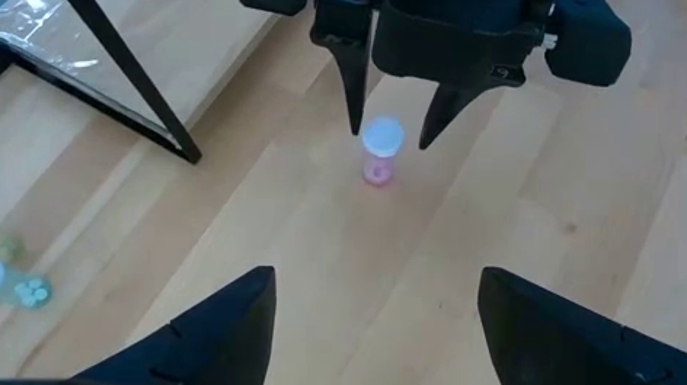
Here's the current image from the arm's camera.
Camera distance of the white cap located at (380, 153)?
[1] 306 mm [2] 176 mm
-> 1
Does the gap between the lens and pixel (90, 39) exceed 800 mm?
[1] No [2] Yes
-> 1
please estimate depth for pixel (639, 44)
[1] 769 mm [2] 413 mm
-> 2
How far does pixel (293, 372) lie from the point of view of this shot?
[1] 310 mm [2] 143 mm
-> 1
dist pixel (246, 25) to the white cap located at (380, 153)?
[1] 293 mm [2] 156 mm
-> 2
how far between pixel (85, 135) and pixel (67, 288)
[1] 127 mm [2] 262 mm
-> 1
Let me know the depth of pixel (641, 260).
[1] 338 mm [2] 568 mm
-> 1
